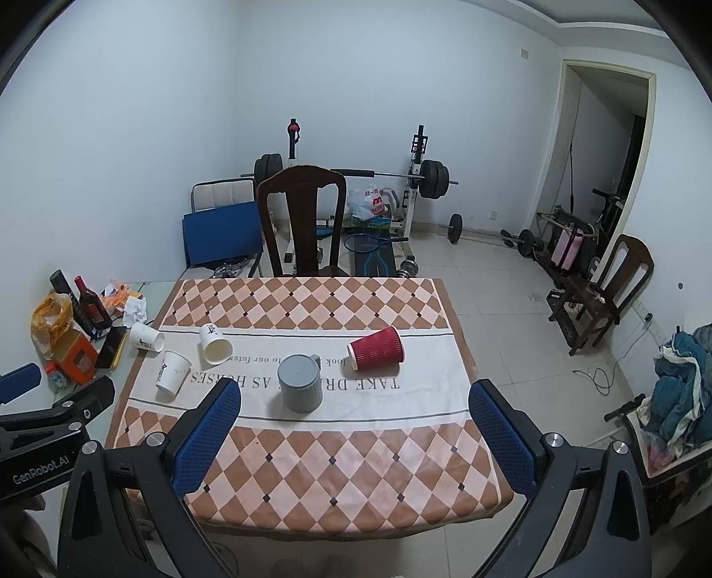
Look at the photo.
Question: Measure longest side of the red ribbed paper cup.
Answer: My estimate is 113 millimeters.

Question: need width of the red ribbed paper cup
Answer: I'd estimate 72 millimeters.

Question: Edge to edge, how wide is the grey mug?
Answer: Looks like 75 millimeters.

Question: What distance separates the red ribbed paper cup from the camera?
Answer: Looks like 574 millimeters.

Question: The grey mug is how far from the camera?
Answer: It's 483 millimeters away.

Question: So how far away from us is the checkered cloth located at <386, 482> in this picture?
Answer: It's 420 millimeters away.

